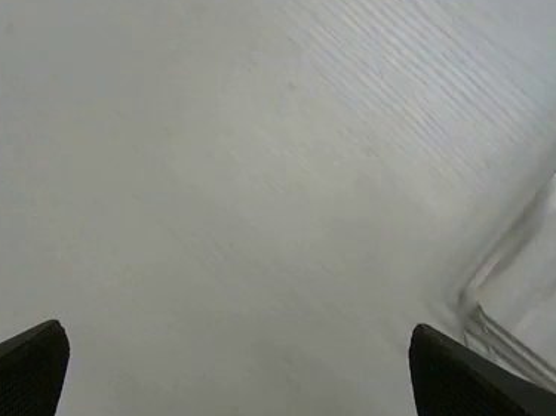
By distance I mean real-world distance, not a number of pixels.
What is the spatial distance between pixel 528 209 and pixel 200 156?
0.706 feet

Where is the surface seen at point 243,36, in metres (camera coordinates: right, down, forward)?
(-0.023, -0.112, 0.396)

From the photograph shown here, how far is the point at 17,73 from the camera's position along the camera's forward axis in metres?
0.418

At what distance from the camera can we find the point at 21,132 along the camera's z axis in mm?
417

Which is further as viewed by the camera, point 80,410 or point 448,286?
point 80,410

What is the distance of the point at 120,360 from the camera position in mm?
406

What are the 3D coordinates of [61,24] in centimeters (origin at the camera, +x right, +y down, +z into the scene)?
(-15.1, -12.7, 41.4)

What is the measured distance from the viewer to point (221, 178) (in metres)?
0.397

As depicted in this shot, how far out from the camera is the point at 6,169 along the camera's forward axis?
16.50 inches

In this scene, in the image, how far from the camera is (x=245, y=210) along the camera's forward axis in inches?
15.56

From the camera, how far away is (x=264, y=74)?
0.394 metres

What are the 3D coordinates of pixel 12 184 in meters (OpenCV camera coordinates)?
(-0.192, -0.017, 0.418)

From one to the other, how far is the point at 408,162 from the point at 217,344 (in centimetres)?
17.7

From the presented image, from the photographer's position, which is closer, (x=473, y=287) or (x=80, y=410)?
(x=473, y=287)

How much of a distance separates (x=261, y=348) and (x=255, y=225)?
8.5 cm

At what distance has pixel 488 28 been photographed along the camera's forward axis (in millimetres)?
375

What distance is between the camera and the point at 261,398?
0.392m

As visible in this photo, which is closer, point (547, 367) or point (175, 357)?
point (547, 367)

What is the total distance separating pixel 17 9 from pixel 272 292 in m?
0.268

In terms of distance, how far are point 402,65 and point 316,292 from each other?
0.156 m

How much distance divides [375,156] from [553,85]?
115 millimetres
